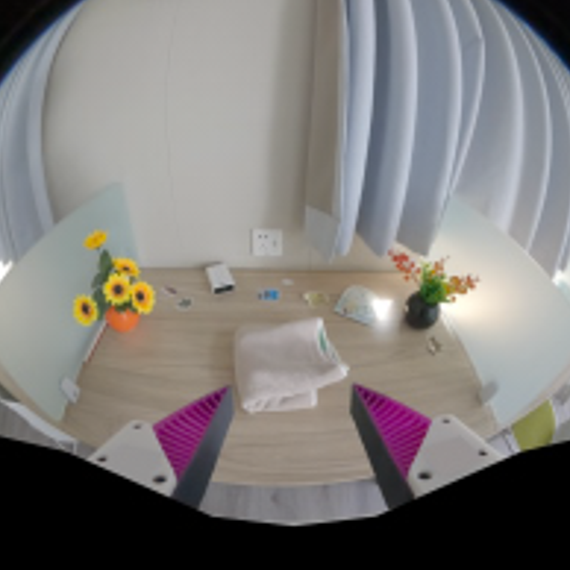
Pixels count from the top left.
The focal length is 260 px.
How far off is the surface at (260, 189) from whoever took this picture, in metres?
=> Somewhere near 0.664 m.
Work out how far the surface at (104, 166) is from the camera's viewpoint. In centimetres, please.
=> It's about 56.2 cm away.
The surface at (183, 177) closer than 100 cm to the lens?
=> Yes.
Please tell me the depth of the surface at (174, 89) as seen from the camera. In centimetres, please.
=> Looks like 46.5 cm.
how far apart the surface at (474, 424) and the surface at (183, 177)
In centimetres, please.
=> 96.2 cm
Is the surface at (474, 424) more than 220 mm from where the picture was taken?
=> Yes.
